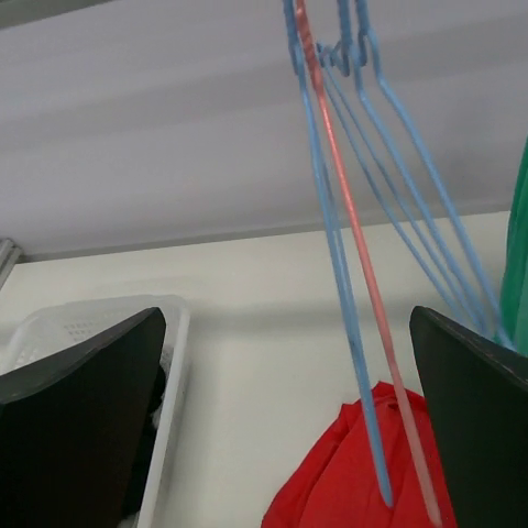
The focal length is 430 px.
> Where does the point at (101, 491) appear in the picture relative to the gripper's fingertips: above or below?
Below
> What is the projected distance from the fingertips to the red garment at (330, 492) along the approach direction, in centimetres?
2 centimetres
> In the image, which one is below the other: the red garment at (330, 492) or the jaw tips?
The red garment at (330, 492)
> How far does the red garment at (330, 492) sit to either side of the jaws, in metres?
Right 0.04 metres
